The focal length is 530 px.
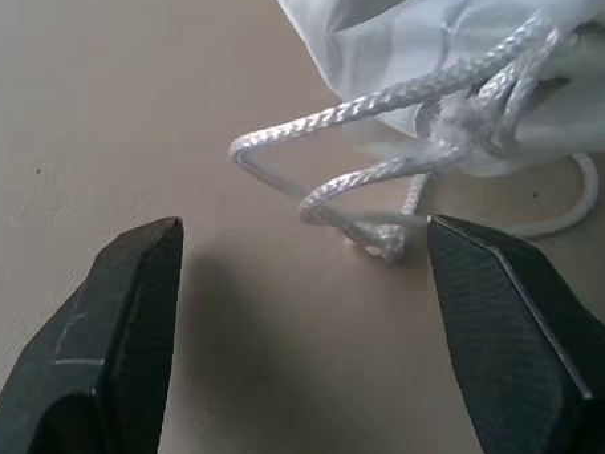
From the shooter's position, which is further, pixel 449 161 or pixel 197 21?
pixel 197 21

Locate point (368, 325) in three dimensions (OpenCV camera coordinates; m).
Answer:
(0.012, 0.019, 0.101)

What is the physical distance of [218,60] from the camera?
129mm

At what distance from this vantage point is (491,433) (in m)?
0.078

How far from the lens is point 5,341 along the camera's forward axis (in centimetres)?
9.6

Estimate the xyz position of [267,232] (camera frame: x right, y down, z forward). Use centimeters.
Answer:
(-0.7, 0.1, 10.8)

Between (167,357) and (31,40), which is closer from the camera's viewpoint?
(167,357)

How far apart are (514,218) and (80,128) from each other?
0.097 meters

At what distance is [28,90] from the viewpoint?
0.400 feet

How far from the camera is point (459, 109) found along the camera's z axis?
8.2 cm

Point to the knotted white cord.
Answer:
(364, 199)

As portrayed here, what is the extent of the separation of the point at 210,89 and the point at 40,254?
0.178 ft

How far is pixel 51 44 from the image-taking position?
13.0 centimetres

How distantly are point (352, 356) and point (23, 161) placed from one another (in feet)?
0.272

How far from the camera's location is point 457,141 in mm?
85

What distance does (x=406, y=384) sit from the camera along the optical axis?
9.5 centimetres

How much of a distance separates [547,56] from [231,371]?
0.072 meters
